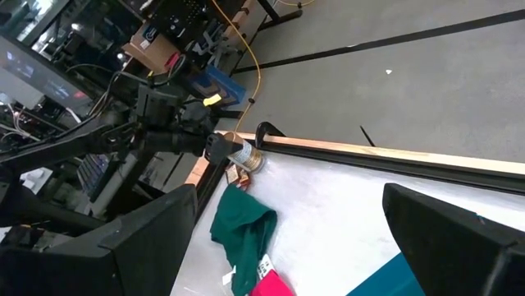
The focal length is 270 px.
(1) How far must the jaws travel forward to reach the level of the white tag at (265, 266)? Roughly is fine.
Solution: 30 centimeters or so.
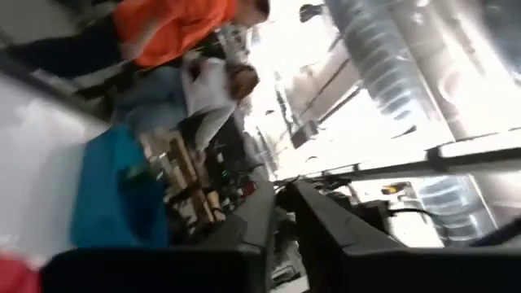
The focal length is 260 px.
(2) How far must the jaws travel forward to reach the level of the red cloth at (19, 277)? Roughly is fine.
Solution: 9 centimeters or so.
